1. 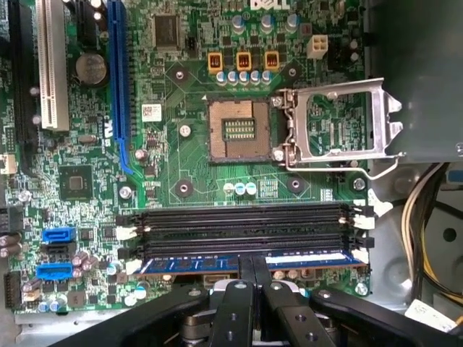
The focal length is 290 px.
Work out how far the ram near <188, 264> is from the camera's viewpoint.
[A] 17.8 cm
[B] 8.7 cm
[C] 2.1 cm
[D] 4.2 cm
[A] 17.8 cm

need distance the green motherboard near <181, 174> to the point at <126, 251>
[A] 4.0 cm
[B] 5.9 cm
[B] 5.9 cm

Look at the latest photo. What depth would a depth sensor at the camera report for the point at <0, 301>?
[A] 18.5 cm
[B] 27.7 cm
[A] 18.5 cm

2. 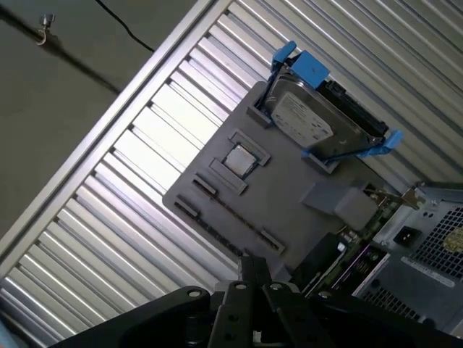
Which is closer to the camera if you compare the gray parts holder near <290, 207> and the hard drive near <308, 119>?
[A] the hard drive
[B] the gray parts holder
[A] the hard drive

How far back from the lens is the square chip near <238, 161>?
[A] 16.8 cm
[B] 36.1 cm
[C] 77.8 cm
[B] 36.1 cm

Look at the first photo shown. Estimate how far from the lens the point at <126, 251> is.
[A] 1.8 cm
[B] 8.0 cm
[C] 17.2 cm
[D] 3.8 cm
[C] 17.2 cm

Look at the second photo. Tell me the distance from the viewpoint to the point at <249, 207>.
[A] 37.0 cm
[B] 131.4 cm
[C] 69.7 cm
[A] 37.0 cm

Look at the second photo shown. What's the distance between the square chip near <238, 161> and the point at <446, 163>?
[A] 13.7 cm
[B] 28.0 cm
[B] 28.0 cm

